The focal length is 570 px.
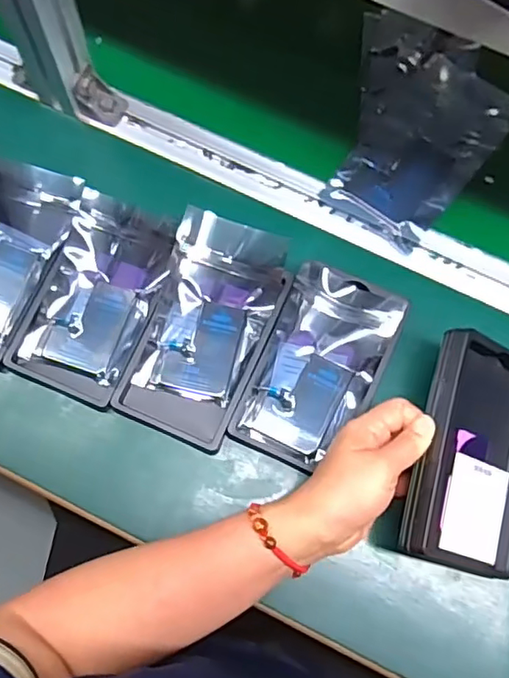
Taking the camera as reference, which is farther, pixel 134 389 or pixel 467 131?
pixel 467 131

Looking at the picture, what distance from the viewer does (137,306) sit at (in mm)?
465

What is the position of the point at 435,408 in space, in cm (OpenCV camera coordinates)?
(12.4, 5.2, 40.0)

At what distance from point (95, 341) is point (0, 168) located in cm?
16.8

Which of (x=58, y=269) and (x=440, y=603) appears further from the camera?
(x=58, y=269)

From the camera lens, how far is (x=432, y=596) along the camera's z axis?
0.41 meters

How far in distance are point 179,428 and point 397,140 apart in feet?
1.01

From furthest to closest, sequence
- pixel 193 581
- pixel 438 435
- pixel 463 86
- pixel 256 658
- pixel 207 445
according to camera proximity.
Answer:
1. pixel 463 86
2. pixel 256 658
3. pixel 207 445
4. pixel 438 435
5. pixel 193 581

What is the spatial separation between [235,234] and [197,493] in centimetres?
20.6

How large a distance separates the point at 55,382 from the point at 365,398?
245 mm

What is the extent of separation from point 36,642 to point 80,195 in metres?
0.34

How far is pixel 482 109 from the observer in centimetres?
52.9

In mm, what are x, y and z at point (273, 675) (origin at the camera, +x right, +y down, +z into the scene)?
(16, 298, 470)

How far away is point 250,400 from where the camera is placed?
445 millimetres

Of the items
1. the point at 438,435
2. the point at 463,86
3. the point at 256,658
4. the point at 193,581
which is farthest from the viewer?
the point at 463,86

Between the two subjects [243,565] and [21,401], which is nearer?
[243,565]

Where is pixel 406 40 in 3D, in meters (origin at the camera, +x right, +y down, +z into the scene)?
(0.134, -0.263, 0.559)

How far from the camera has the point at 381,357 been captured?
1.496ft

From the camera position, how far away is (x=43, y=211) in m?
0.48

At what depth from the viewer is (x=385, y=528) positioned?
1.410 feet

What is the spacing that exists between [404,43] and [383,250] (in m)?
0.20

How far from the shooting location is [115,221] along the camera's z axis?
0.47m

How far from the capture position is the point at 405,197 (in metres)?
0.51
